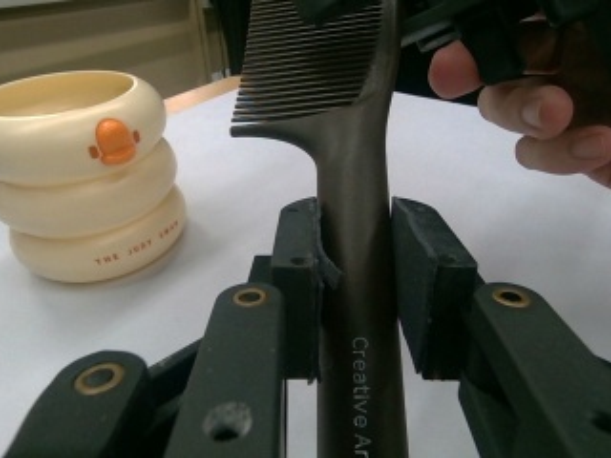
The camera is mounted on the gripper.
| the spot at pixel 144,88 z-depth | 23.2 cm |
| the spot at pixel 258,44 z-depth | 12.8 cm |
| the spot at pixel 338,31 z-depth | 12.4 cm |
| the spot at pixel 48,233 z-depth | 21.9 cm |
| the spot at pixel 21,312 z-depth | 22.9 cm |
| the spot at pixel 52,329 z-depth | 21.9 cm |
